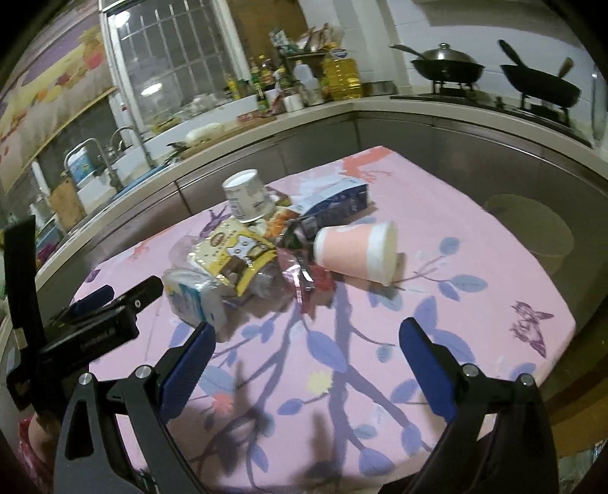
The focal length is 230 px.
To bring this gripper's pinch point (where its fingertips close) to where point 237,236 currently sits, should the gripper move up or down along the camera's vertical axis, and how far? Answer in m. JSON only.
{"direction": "up", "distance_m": 0.064}

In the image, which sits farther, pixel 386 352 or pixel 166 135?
pixel 166 135

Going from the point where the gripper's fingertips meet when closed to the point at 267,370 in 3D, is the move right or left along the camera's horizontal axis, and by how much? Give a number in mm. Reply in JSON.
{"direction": "left", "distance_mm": 41}

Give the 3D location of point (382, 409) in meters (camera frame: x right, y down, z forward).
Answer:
(0.067, 0.132, 0.167)

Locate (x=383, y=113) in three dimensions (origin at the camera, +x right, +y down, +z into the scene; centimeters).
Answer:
(28.8, -54.7, 71.6)

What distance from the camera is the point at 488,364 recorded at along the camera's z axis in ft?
0.515

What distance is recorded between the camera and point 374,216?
353mm

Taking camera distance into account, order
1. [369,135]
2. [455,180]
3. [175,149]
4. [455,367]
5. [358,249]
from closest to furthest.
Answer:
[455,367], [358,249], [455,180], [369,135], [175,149]

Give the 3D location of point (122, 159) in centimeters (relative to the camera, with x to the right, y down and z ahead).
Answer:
(-95.9, -52.5, 84.6)

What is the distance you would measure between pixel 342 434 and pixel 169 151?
1.267 m

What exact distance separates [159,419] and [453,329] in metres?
0.246

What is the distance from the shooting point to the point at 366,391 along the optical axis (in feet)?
0.602

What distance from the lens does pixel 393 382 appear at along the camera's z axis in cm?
18.2

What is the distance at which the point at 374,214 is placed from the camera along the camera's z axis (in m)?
0.357

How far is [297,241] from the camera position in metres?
0.303

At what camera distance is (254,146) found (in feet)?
2.399

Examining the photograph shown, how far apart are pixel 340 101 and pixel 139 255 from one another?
1019 millimetres

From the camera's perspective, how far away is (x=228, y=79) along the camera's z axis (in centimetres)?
98.1

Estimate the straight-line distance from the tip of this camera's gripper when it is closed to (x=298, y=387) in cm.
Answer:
11.4

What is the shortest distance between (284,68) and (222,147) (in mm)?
700

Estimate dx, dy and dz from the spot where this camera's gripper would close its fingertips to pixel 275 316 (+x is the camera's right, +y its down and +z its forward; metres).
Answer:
(-0.037, 0.030, 0.138)

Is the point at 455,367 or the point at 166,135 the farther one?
the point at 166,135

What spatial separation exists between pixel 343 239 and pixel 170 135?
1.171 metres

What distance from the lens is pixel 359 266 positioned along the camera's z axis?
0.777 feet

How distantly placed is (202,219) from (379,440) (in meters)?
0.556

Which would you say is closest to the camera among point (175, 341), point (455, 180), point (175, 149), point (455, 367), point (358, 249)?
point (455, 367)
